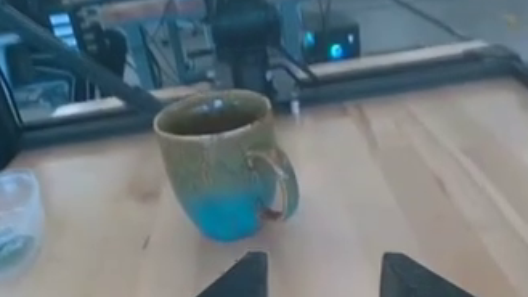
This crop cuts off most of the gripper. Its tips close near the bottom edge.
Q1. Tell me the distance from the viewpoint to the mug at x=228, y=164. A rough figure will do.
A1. Roughly 0.41 m.

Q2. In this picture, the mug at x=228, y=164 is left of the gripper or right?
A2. Left, that's it.

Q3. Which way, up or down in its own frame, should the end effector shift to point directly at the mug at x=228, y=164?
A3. You'd move down.

